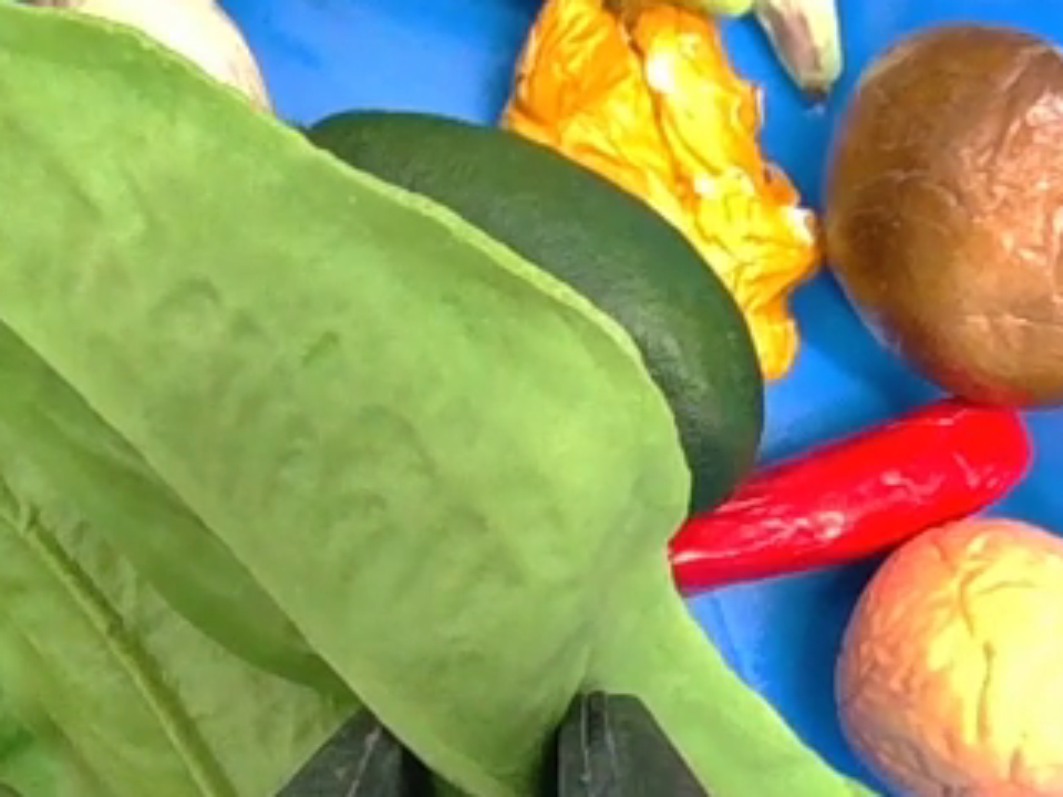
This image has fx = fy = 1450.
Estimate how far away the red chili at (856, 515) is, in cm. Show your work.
Physical size ≈ 2.4 cm
Edge pixels: (830, 444), (871, 556)
Size in pixels = √((871 − 830)² + (556 − 444)²) = 119 px
Depth = focal length × physical size / size in pixels = 1450 × 2.4 / 119 = 29.2 cm
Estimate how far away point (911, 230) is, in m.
0.262
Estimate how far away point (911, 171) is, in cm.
26.1
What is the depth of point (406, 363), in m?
0.129
